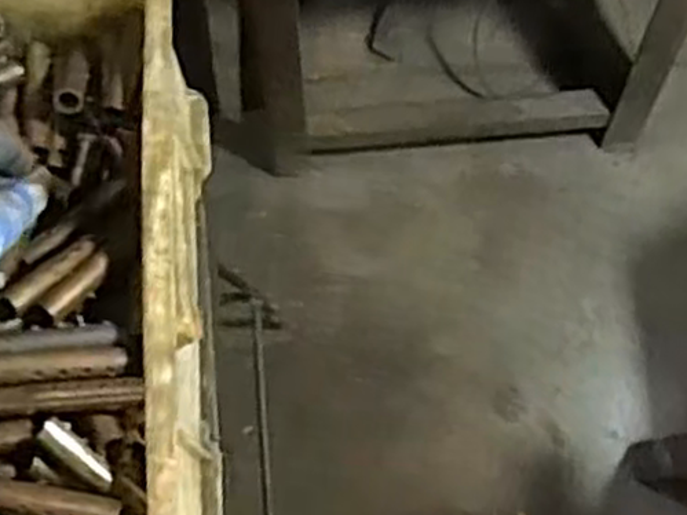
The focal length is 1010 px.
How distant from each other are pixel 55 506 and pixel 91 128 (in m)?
0.231

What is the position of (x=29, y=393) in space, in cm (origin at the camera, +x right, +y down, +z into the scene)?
(-15.9, 6.9, 52.2)

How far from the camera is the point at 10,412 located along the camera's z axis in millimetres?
521

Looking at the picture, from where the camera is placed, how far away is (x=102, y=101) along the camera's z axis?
0.620 metres

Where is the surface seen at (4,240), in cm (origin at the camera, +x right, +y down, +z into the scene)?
(-15.9, -0.8, 47.9)

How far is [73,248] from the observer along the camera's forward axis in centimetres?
58.5

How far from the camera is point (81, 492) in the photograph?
52.5 cm

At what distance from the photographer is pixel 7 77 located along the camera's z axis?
2.024 feet

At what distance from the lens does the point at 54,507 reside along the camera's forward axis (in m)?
0.516

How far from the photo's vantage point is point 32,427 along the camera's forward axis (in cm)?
52.5

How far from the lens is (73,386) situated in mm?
532

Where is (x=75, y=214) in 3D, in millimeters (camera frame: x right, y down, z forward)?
(-160, -26, 610)

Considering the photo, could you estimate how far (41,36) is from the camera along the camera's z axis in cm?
64.6
